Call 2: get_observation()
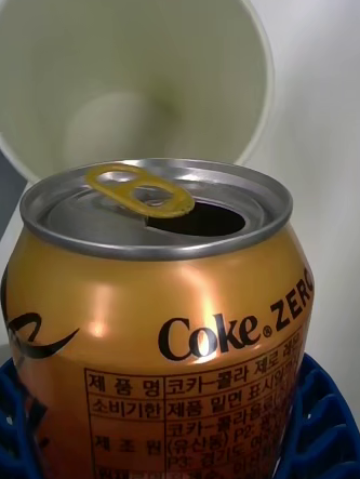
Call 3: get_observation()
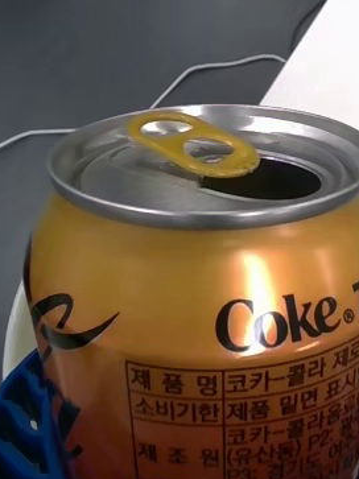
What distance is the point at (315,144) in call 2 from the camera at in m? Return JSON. {"value_m": 0.566}
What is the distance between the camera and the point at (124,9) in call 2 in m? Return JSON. {"value_m": 0.361}
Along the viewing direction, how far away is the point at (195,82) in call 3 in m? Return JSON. {"value_m": 1.276}
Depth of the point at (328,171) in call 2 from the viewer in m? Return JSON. {"value_m": 0.565}
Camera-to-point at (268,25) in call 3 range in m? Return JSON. {"value_m": 1.278}
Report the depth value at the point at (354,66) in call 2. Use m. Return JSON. {"value_m": 0.583}
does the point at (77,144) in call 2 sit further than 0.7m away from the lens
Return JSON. {"value": false}
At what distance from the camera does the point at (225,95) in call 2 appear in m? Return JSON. {"value_m": 0.371}
